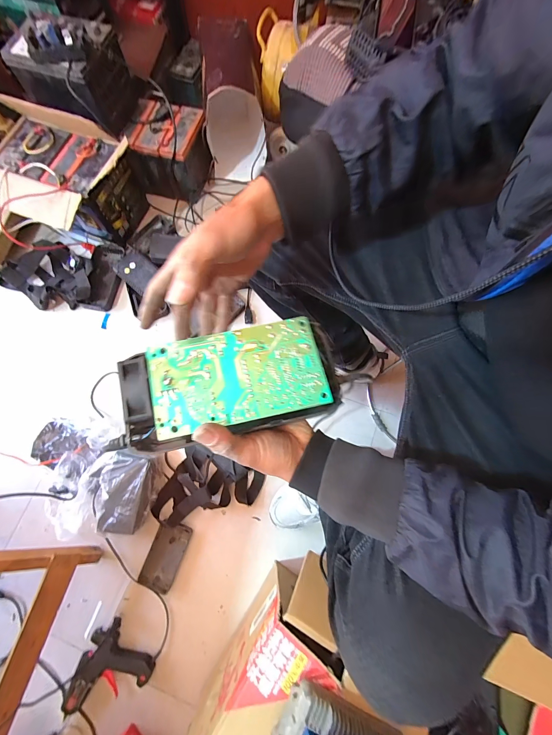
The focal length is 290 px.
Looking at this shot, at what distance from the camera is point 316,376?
27.8 centimetres

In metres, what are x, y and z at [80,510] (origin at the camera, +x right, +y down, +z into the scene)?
(-0.460, 0.338, 0.637)

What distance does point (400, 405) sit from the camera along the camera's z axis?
803mm

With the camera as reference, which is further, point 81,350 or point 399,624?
point 81,350

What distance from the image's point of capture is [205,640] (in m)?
0.63

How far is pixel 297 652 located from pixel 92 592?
0.55 m

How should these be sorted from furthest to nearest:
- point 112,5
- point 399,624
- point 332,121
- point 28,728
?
point 112,5 → point 28,728 → point 332,121 → point 399,624

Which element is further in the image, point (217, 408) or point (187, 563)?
point (187, 563)

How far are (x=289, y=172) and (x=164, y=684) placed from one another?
0.97 m

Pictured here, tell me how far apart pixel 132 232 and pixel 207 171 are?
30.8 centimetres

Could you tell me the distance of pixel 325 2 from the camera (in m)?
0.76

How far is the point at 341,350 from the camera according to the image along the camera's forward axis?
2.163 ft

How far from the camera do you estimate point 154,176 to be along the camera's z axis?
3.018 feet

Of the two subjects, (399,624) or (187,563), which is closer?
(399,624)

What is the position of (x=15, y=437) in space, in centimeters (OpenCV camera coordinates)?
(-69.7, 19.2, 72.4)

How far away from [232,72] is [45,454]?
3.984ft

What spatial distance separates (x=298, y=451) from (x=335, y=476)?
0.141 ft

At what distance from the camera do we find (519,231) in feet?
0.78

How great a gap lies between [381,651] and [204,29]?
49.59 inches

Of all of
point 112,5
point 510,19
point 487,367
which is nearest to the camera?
point 510,19

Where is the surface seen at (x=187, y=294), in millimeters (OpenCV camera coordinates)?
(-76, -60, 246)

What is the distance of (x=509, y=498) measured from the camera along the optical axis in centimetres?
25.6

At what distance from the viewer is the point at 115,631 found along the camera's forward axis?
2.000ft
